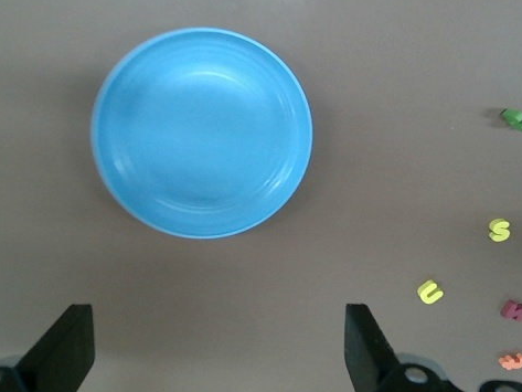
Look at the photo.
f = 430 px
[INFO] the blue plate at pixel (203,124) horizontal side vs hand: Left.
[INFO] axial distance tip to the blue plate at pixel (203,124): 24 centimetres.
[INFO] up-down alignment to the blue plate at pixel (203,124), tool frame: Up 7 centimetres.
